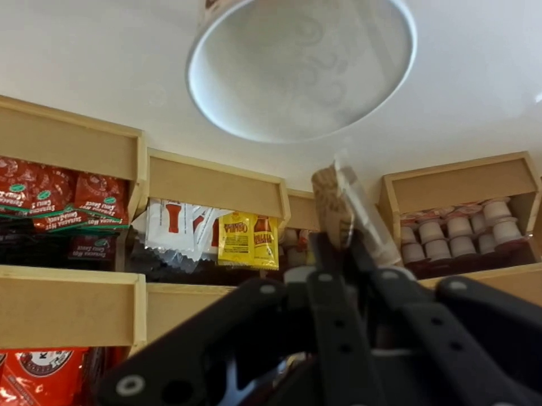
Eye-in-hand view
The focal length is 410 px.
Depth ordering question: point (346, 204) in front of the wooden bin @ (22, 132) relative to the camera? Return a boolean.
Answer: True
